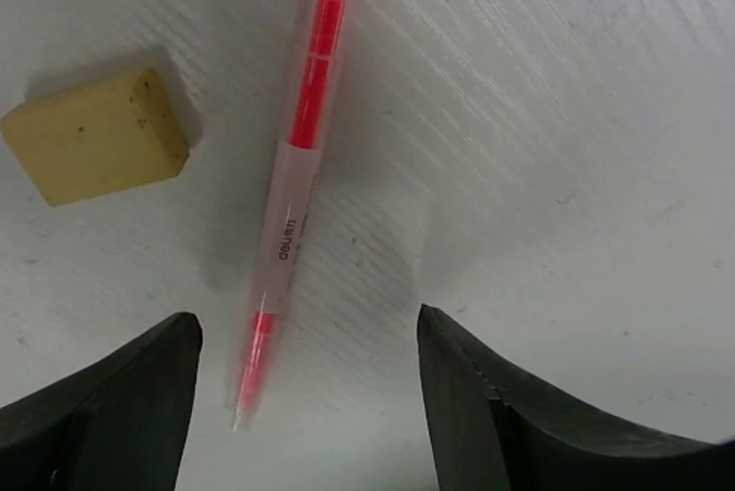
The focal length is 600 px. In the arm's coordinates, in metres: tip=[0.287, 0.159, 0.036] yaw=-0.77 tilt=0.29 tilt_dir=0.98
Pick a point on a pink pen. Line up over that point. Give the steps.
Pink pen: at (300, 144)
Spot straight below the gripper: (311, 291)
Offset right in the image ≈ -0.001 m
Offset up in the image ≈ 0.044 m
Image right, in the arm's axes = (cos(yaw), sin(yaw)) = (cos(-0.77), sin(-0.77)) = (0.718, -0.696)
Image up, in the arm's axes = (-sin(yaw), cos(yaw)) = (0.696, 0.718)
Move = offset right * image right + offset up * image up = -0.001 * (0.718, -0.696) + 0.044 * (0.696, 0.718) = (0.030, 0.032) m
New position = tip + move = (0.287, 0.159) + (0.030, 0.032) = (0.317, 0.191) m
Distance to move = sqrt(0.030^2 + 0.032^2) = 0.044 m
Lined up before the move (within 0.02 m)? 0.044 >= 0.02, so no
